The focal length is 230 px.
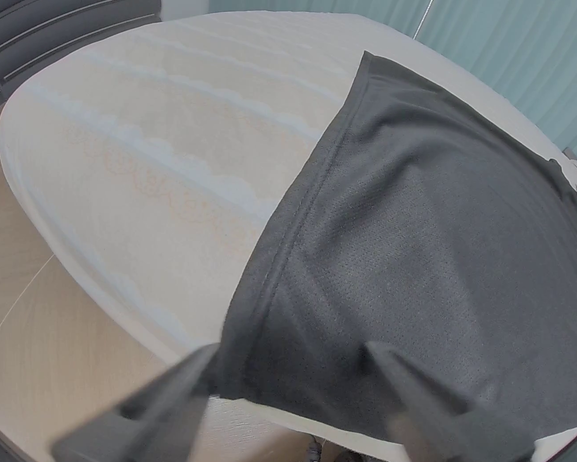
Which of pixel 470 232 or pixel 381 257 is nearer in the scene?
pixel 381 257

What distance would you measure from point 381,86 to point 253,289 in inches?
10.40

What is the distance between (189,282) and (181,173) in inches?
2.38

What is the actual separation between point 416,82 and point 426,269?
0.298 metres

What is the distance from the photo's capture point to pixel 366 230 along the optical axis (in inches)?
4.85

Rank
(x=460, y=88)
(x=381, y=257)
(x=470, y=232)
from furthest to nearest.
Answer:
(x=460, y=88) → (x=470, y=232) → (x=381, y=257)

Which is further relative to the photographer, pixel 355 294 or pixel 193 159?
pixel 193 159

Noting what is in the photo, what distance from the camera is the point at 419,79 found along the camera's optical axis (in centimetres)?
26.9

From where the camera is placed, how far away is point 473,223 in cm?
14.3

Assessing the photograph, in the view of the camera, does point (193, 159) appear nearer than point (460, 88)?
Yes

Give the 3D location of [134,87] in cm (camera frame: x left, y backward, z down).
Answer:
(13.3, -15.7, -12.4)

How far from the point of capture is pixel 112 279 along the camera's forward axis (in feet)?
0.347

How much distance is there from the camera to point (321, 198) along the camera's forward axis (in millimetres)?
127

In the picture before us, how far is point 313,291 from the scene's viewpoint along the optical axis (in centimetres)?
10.1

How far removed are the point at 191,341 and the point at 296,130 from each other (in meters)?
0.145

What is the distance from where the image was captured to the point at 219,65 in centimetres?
20.0

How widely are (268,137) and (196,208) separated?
0.229 feet

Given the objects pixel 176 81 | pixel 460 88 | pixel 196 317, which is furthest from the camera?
pixel 460 88

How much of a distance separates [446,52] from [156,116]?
167.8 centimetres

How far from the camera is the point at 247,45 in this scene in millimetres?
251

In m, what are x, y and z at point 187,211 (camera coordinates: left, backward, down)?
(0.051, -0.110, -0.010)

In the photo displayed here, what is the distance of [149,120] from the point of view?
0.448 feet

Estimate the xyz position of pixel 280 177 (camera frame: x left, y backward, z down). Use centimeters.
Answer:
(0.5, -12.9, -3.0)
